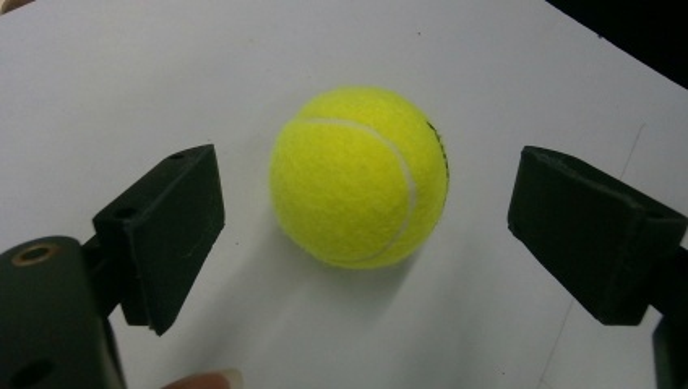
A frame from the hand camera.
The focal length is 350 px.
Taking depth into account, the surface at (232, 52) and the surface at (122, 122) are 6.7 centimetres apart.
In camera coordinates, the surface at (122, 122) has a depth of 16.2 centimetres.
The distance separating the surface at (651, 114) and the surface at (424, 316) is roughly 22.1 centimetres.
